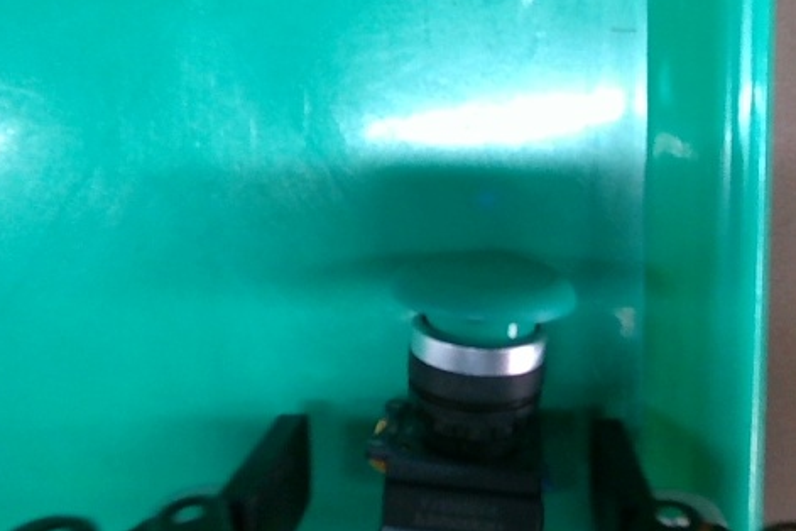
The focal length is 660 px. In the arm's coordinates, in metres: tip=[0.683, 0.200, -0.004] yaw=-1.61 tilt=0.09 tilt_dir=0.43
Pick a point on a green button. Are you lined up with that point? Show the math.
Green button: at (462, 386)
Spot straight below the gripper: (454, 449)
Offset right in the image ~ 0.005 m
Offset up in the image ~ 0.025 m
Image right, in the arm's axes = (cos(yaw), sin(yaw)) = (cos(-1.61), sin(-1.61)) = (-0.039, -0.999)
Image up, in the arm's axes = (-sin(yaw), cos(yaw)) = (0.999, -0.039)
Move = offset right * image right + offset up * image up = 0.005 * (-0.039, -0.999) + 0.025 * (0.999, -0.039) = (0.025, -0.006) m
Goal = tip + move = (0.683, 0.200) + (0.025, -0.006) = (0.708, 0.194) m
Distance to move = sqrt(0.025**2 + (-0.006)**2) = 0.026 m
Lined up (within 0.02 m)? 0.026 >= 0.02, so no
